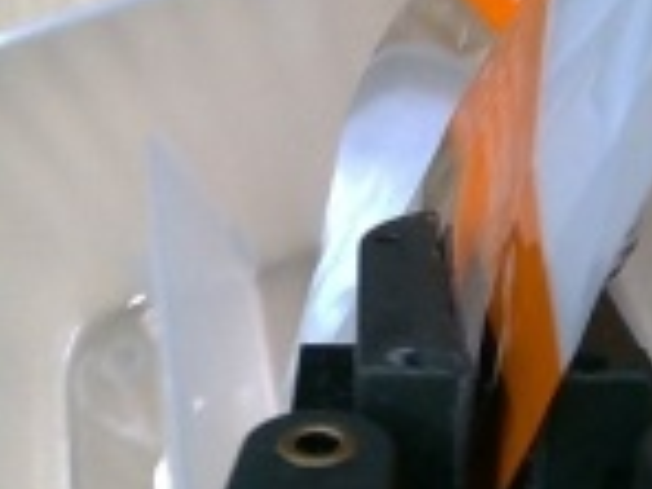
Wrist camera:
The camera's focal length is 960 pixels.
1. Any idea how far the spot at (284,328) is from the spot at (6,438)?
A: 4 cm B: 7 cm
B
2. The spot at (367,429) vs the spot at (196,156): is the first one nearer the camera?
A: No B: Yes
B
3. What's the distance to the spot at (50,438) from the camera position?
A: 25 cm B: 9 cm C: 15 cm D: 41 cm
A
4. Between the spot at (367,429) and the spot at (90,257), how far is it?
A: 19 cm B: 9 cm
A
5. What's the range from the camera to the spot at (284,328)?
A: 12 cm B: 51 cm C: 25 cm D: 105 cm
C
6. Give me the depth of the spot at (90,257).
A: 25 cm B: 11 cm C: 54 cm D: 116 cm
A
7. The spot at (319,425) — depth?
A: 32 cm B: 20 cm C: 7 cm D: 12 cm
C
8. Checking: how far is the spot at (50,438) from the spot at (196,156)?
A: 8 cm B: 17 cm
A
